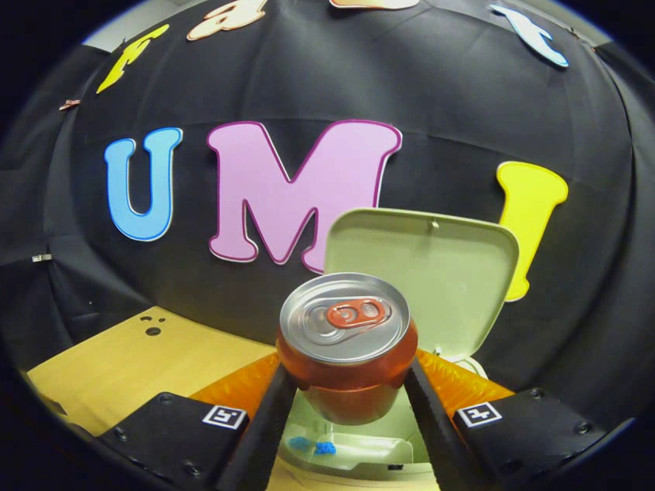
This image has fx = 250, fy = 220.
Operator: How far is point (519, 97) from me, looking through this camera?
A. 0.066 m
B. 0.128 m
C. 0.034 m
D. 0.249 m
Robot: D
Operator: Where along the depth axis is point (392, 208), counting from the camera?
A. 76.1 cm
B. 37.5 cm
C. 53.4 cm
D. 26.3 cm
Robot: B
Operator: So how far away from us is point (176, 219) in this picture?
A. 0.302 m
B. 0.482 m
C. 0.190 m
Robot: B
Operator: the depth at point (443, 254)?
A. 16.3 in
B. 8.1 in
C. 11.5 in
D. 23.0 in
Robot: B
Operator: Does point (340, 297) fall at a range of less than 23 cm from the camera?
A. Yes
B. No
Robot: A
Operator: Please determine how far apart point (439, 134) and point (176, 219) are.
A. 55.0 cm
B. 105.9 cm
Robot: A
